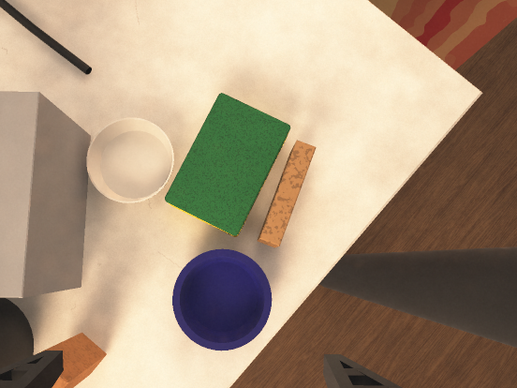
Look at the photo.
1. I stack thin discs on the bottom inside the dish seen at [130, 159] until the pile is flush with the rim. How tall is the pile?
Roughly 1.5 centimeters
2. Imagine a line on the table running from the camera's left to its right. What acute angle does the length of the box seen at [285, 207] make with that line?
Roughly 69°
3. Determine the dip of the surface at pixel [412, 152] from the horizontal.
Roughly 0°
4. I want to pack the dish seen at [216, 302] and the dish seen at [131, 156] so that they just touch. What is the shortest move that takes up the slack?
Roughly 5.3 centimeters
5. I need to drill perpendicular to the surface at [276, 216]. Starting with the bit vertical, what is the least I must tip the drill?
Roughly 0°
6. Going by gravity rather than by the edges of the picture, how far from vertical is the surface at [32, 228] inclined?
Roughly 2°
